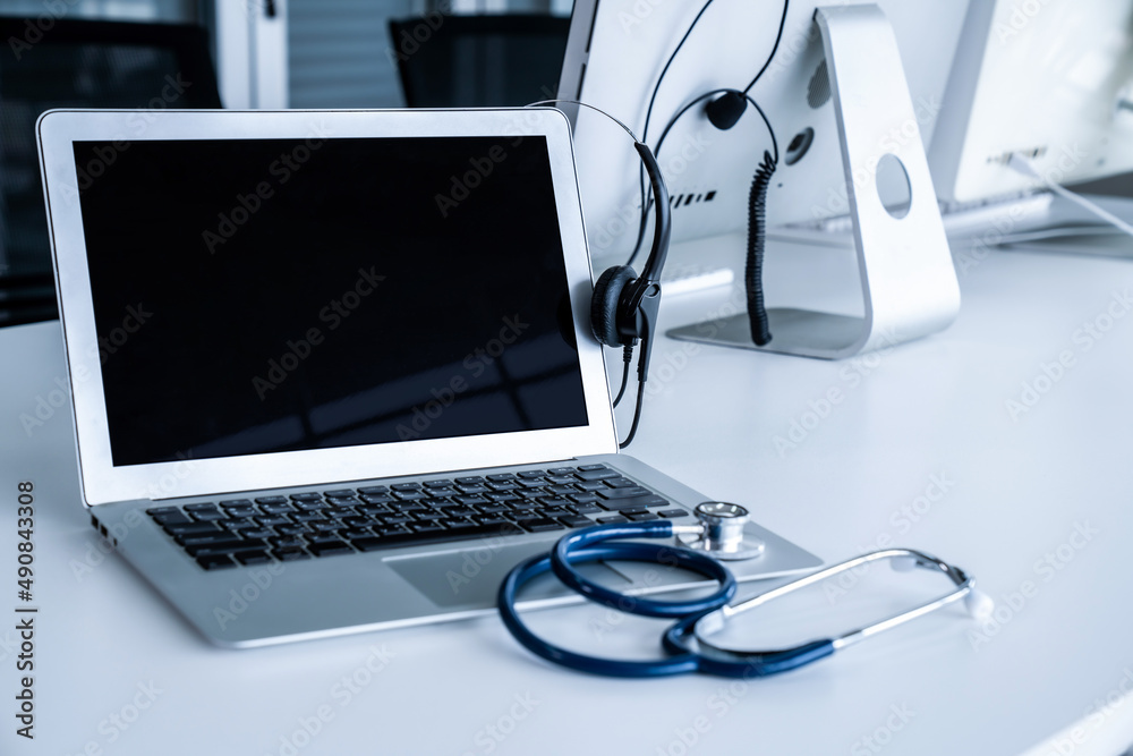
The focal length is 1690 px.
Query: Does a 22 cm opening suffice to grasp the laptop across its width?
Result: No.
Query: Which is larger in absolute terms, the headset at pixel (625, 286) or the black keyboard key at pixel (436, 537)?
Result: headset
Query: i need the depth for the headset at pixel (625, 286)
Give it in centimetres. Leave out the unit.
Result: 95.2
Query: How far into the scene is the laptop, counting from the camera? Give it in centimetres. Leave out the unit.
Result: 89.8
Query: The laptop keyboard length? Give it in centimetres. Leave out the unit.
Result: 25.5
